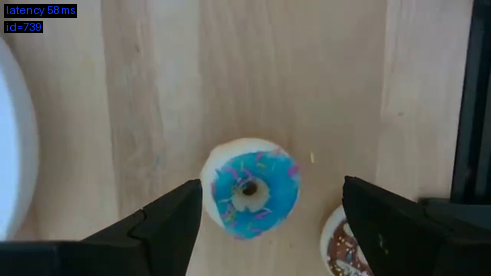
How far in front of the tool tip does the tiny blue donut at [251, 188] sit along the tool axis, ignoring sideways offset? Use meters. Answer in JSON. {"estimate_m": 0.011}
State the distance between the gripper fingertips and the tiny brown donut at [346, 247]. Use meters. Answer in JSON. {"estimate_m": 0.054}
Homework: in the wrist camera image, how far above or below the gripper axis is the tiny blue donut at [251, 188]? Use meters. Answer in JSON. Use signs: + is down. {"down_m": 0.009}
